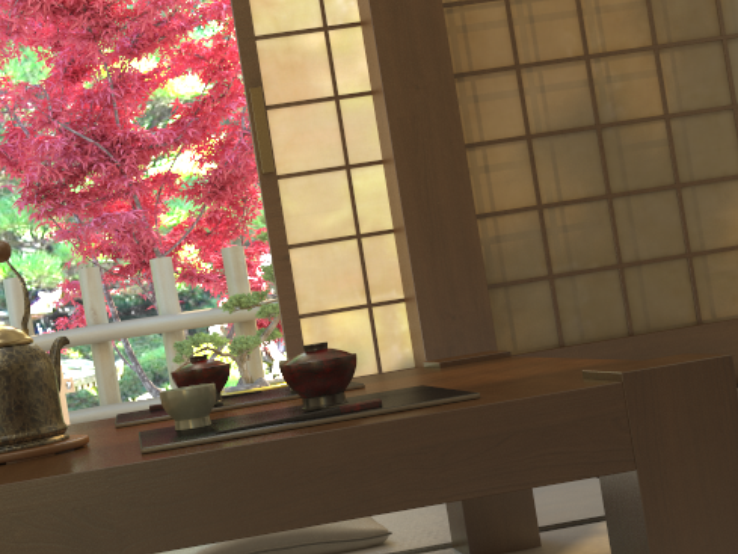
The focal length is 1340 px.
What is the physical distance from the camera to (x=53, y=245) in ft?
34.7

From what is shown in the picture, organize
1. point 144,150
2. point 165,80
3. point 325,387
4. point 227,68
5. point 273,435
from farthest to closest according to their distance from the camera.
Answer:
1. point 165,80
2. point 227,68
3. point 144,150
4. point 325,387
5. point 273,435

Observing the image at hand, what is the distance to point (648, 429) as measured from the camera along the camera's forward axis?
4.98 ft

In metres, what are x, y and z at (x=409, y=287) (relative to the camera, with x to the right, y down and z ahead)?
(0.14, 0.04, 4.68)

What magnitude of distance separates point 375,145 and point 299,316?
2.19 feet

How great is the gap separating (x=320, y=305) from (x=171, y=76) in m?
4.49

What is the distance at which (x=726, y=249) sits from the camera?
4908 millimetres

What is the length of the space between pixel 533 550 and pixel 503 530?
6 centimetres

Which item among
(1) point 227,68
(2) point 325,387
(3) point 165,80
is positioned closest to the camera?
(2) point 325,387

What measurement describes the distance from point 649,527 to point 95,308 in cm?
590

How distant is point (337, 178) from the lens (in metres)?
4.79

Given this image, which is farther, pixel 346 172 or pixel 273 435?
pixel 346 172

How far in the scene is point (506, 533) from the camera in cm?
238

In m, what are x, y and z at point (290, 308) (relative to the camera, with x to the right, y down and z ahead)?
(-0.28, 0.11, 4.72)

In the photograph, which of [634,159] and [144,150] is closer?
[634,159]

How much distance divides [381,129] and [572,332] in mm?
987

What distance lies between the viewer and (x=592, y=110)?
4855 millimetres

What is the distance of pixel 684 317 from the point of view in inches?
192

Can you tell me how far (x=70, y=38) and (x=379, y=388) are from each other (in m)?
5.62

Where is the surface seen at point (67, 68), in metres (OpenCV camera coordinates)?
(-1.82, -1.26, 7.97)

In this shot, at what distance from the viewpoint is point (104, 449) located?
1669 mm

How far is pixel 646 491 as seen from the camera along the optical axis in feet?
4.97

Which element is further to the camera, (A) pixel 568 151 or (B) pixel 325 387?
(A) pixel 568 151
